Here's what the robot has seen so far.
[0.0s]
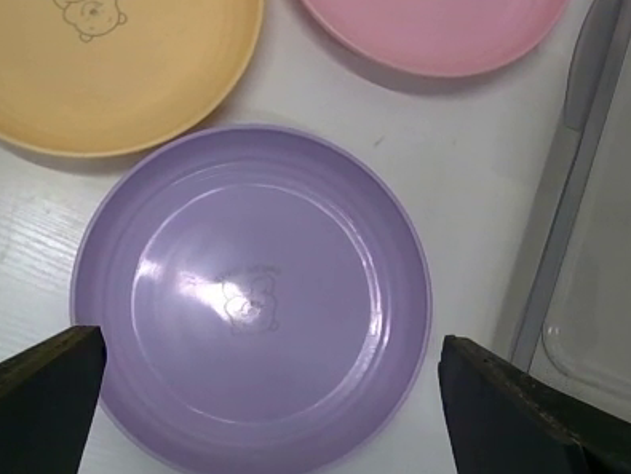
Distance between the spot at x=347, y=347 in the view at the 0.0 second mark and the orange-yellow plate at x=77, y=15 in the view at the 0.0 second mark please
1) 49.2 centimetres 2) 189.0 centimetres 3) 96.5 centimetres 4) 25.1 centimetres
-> 4
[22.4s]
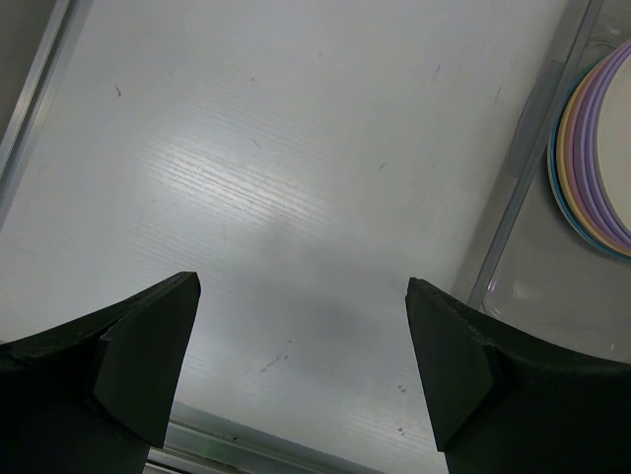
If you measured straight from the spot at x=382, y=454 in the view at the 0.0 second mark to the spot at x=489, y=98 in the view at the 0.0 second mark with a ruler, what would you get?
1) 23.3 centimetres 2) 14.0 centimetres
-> 1
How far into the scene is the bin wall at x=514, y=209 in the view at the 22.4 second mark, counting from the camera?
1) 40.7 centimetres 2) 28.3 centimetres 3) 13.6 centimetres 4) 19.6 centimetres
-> 2
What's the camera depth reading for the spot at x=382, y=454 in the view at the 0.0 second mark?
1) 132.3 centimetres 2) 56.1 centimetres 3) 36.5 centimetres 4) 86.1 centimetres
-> 3
